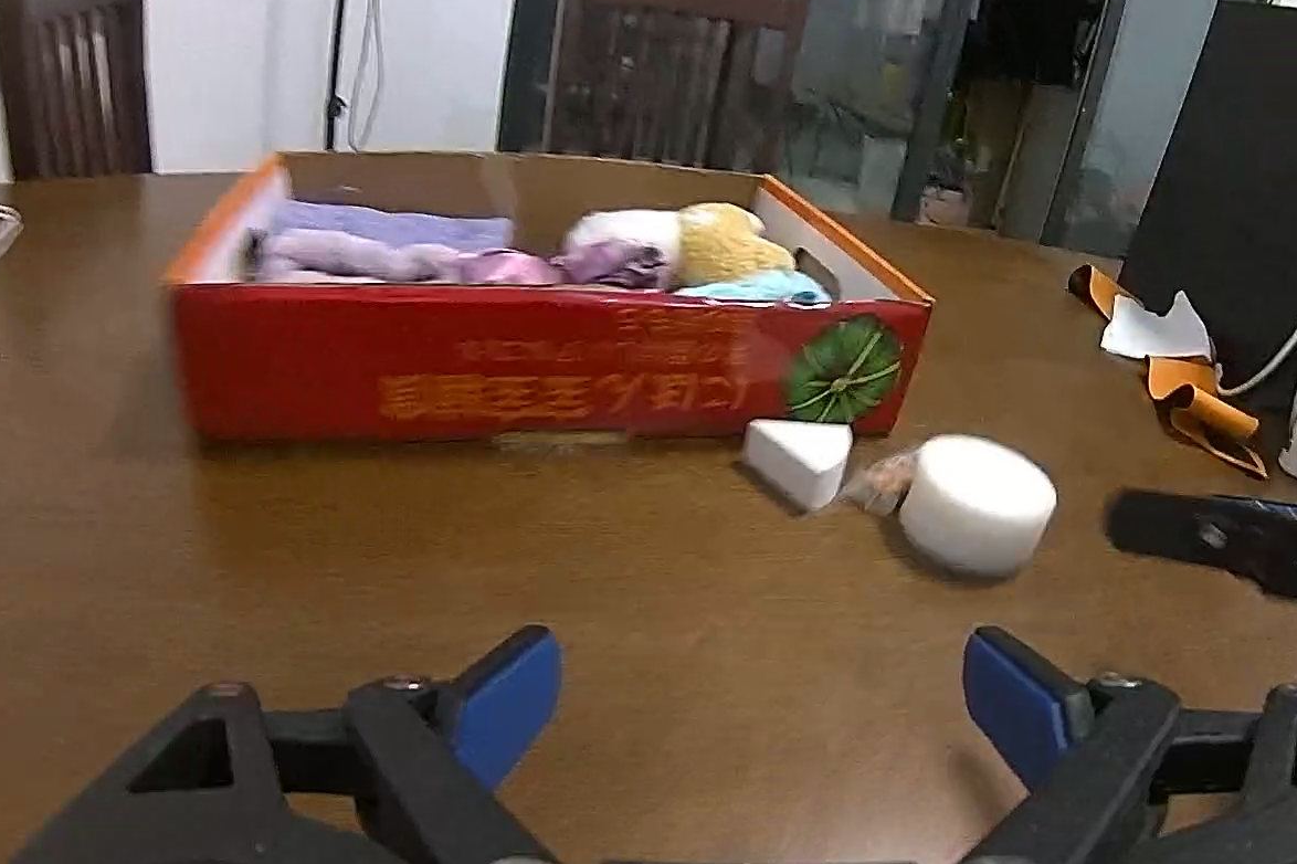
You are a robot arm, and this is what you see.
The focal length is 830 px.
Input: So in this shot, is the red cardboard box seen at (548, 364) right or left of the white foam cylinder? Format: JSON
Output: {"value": "left"}
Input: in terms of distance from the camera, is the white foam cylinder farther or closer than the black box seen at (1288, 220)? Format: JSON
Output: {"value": "closer"}
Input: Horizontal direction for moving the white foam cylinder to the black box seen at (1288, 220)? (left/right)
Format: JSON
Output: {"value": "right"}
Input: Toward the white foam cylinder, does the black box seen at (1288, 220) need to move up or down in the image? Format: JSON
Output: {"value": "down"}
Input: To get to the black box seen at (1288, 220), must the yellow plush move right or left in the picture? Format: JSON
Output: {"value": "right"}
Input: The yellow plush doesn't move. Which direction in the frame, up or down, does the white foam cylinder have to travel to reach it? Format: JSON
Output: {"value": "up"}
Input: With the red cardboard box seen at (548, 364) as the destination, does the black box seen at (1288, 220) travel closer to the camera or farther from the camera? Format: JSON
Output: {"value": "closer"}
